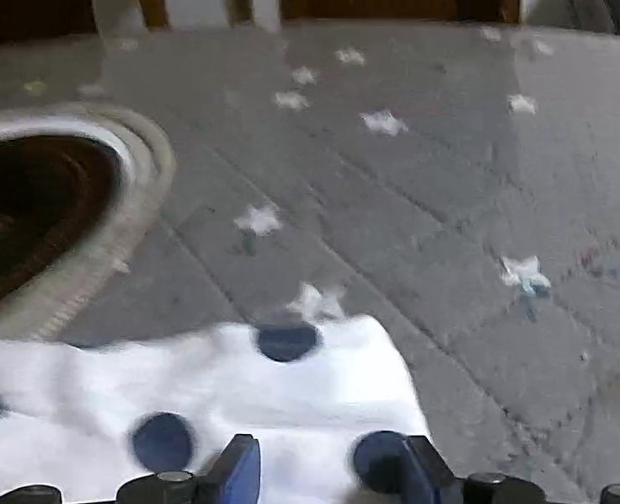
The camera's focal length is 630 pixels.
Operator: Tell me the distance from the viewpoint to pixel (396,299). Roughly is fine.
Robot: 10in.
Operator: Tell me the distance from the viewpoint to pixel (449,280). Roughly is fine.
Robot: 10in.
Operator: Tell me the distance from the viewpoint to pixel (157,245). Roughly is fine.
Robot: 12in.
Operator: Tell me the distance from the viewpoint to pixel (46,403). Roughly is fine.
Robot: 7in.
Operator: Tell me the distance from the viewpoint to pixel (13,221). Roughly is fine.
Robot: 13in.
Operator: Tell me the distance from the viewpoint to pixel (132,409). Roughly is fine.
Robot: 7in.
